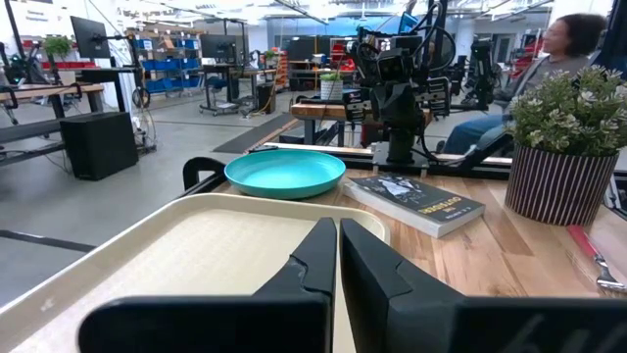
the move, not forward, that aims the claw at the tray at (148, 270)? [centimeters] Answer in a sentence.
You'd go 22.0 centimeters to the left and 18.6 centimeters down.
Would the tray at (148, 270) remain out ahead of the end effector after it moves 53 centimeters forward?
No.
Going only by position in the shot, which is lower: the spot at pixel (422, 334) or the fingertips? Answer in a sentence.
In the shot, the spot at pixel (422, 334) appears lower than the fingertips.
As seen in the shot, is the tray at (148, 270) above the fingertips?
No.
